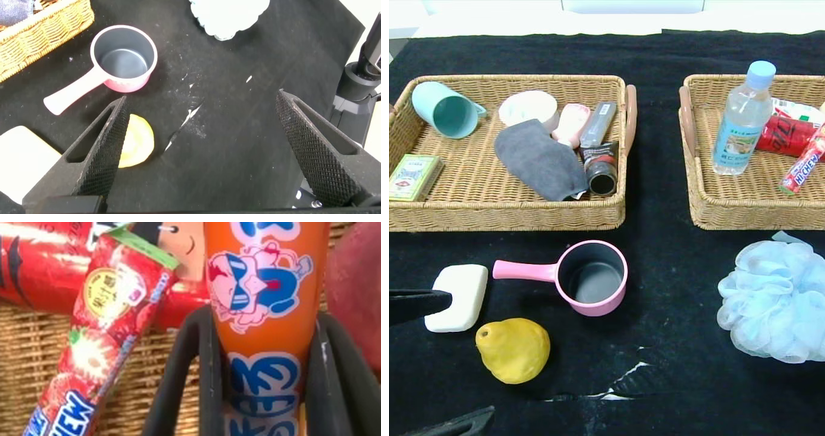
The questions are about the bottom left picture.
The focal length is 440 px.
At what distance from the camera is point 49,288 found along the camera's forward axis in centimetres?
19.3

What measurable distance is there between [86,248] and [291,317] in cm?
11.0

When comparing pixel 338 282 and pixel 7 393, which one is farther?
pixel 7 393

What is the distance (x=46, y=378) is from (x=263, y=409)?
157 mm

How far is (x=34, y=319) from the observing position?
24.2 cm

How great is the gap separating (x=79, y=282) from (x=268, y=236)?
0.374 ft

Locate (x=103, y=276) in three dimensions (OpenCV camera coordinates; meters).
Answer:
(-0.033, -0.020, 0.173)

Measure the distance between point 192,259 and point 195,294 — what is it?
0.014m

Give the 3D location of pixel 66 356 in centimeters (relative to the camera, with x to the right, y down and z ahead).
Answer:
(-5.0, 1.1, 18.4)

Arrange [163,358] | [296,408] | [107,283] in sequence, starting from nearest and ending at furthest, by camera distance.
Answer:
[296,408], [107,283], [163,358]

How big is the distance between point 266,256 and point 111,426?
16.2 cm

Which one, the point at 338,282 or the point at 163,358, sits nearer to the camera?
the point at 338,282

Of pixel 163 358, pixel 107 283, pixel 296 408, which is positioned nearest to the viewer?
pixel 296 408

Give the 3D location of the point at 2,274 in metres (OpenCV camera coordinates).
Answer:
(-0.079, -0.023, 0.192)

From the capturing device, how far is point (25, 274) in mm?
191

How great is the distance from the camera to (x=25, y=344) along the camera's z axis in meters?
0.241

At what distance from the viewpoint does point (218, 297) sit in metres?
0.105

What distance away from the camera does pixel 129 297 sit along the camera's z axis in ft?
0.560

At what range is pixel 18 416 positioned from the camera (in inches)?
9.30

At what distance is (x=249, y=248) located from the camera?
0.312ft

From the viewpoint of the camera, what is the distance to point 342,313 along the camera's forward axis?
0.184 m
